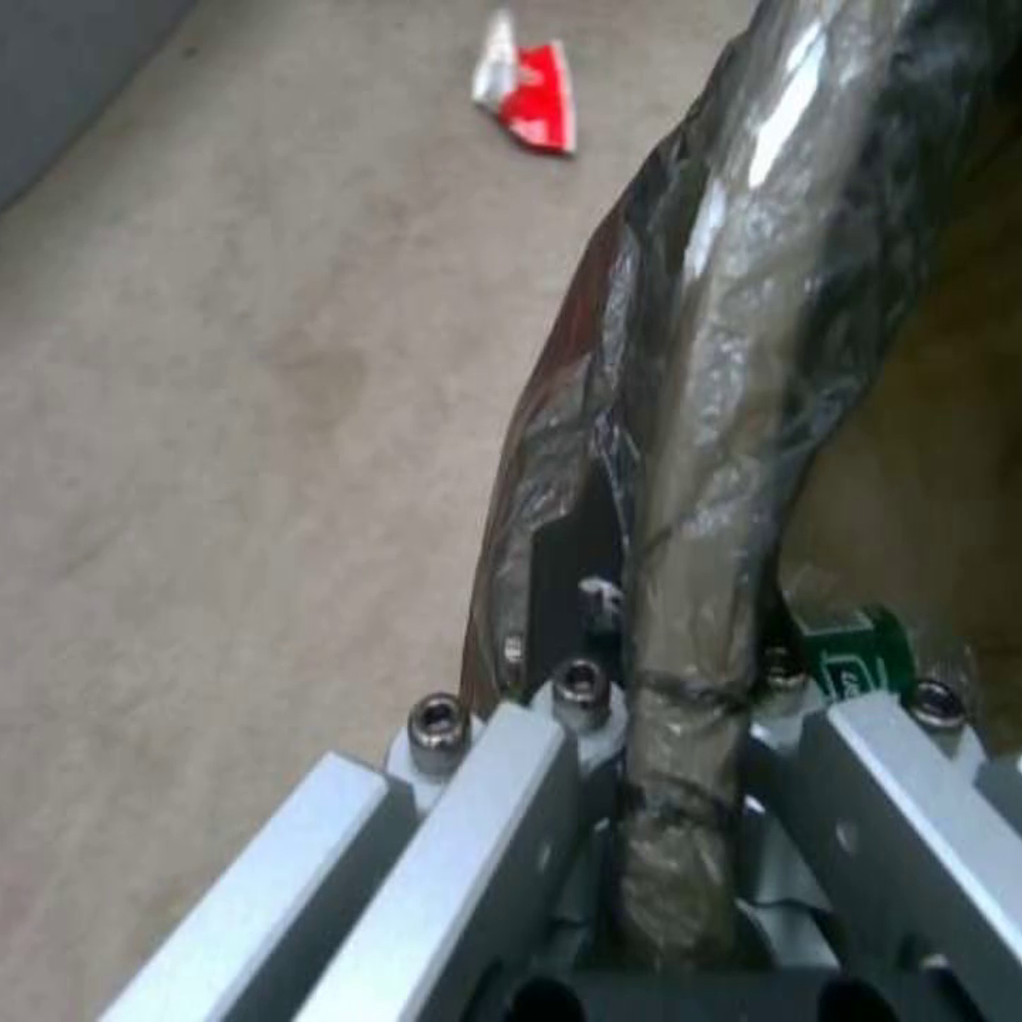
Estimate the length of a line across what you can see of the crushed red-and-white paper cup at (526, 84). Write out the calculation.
True size ≈ 11.4 cm
Opposite edges: (479, 56), (574, 113)
Apparent size = √((574 - 479)² + (113 - 56)²) = 111 px
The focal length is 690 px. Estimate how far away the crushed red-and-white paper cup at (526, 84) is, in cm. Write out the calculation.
Distance = focal length × true size / apparent size = 690 × 11.4 / 111 = 70.9 cm
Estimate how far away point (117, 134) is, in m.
0.658
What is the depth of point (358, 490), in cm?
49.6
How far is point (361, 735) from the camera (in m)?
0.413
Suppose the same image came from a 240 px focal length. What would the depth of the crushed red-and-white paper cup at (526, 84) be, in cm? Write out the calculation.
Distance = focal length × true size / apparent size = 240 × 11.4 / 111 = 24.6 cm
